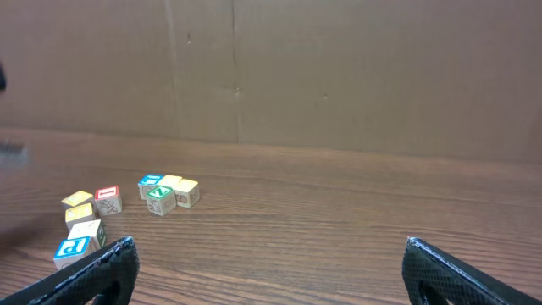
Measured across, the small wooden block @ (x=161, y=204) comes to 3.8 centimetres.
For the small wooden block @ (x=161, y=204) versus the pale block @ (x=76, y=248), closer to the camera is the pale block.
